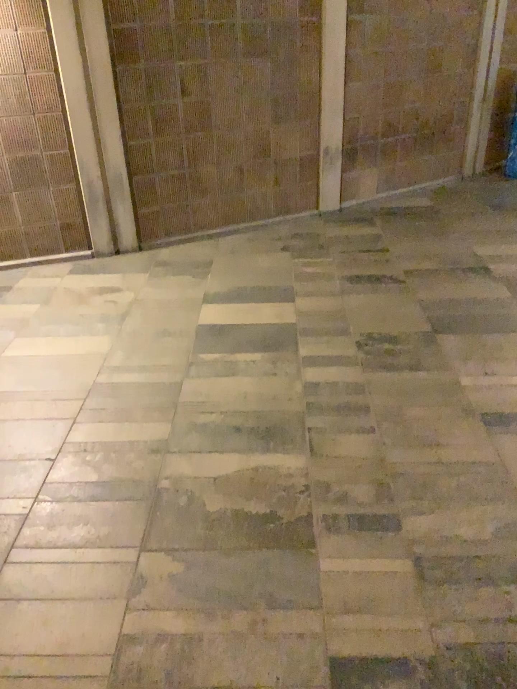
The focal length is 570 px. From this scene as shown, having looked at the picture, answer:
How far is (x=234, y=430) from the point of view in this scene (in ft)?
8.20

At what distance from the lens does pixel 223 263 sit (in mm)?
4262

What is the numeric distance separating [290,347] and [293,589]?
153 centimetres

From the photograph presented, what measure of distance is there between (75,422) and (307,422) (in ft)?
3.45

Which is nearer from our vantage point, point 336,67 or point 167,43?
point 167,43

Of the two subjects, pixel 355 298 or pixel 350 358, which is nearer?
pixel 350 358

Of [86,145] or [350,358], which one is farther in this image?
[86,145]

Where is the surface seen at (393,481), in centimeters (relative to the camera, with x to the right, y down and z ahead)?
(52, 56, 219)

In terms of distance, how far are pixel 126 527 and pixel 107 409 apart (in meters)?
0.77

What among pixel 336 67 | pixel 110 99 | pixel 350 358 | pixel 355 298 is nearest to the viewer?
pixel 350 358

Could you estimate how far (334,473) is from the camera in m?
2.24

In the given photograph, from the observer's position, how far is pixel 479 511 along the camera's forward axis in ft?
6.66

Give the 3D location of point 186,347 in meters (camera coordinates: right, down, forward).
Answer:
(-0.40, 0.06, 3.17)

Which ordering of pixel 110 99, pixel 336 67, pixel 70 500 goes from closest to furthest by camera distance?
pixel 70 500, pixel 110 99, pixel 336 67

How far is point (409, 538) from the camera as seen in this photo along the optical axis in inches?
76.5

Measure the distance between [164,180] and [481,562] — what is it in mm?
3583

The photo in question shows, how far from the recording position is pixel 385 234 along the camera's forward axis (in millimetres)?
4707

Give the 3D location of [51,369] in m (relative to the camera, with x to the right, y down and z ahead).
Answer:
(-1.10, 0.17, 3.03)

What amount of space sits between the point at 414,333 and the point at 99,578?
2.09m

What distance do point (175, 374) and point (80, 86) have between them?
7.55 feet

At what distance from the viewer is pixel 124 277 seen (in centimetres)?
410

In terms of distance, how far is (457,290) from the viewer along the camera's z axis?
3.64 meters

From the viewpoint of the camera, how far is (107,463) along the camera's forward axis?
234 cm
